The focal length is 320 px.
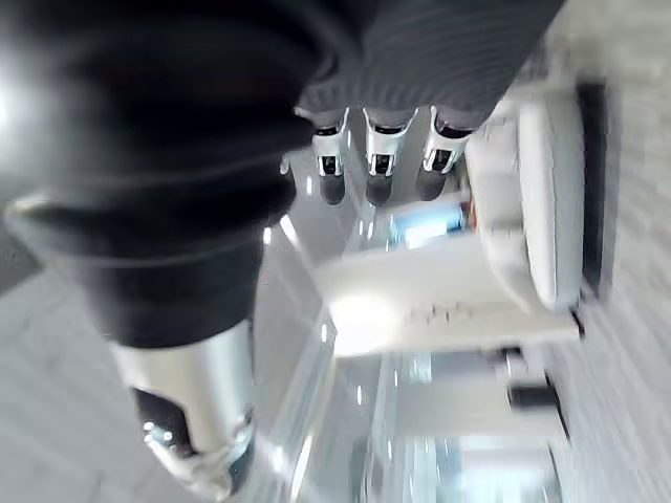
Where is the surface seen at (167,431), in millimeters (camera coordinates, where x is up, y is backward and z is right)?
(-43, -82, -41)

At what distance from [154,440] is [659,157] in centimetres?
23.3

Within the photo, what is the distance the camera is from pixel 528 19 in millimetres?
62

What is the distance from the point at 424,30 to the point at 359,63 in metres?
0.013

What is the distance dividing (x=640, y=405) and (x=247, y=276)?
0.289 meters

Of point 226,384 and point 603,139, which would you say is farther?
point 603,139

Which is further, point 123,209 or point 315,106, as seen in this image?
point 315,106

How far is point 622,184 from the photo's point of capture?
183 mm

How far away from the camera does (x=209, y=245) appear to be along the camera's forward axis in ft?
0.198

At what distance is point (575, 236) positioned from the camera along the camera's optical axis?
0.765 ft

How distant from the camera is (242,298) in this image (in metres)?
0.074

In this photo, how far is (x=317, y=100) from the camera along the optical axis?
78mm

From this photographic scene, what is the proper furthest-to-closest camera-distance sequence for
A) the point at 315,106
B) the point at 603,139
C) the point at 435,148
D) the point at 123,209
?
the point at 603,139, the point at 435,148, the point at 315,106, the point at 123,209

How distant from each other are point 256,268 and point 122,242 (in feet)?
0.089

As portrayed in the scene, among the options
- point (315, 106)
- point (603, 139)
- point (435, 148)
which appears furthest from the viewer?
point (603, 139)

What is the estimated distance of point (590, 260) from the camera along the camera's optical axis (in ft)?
0.811

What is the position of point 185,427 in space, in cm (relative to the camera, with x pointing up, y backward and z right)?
(-4.2, -8.3, -3.7)

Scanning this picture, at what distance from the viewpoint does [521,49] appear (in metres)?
0.071

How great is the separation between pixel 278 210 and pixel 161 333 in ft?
0.123

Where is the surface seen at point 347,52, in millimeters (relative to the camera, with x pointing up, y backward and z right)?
(41, -61, 4)

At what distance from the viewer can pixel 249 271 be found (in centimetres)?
7.2

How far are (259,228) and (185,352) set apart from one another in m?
0.034
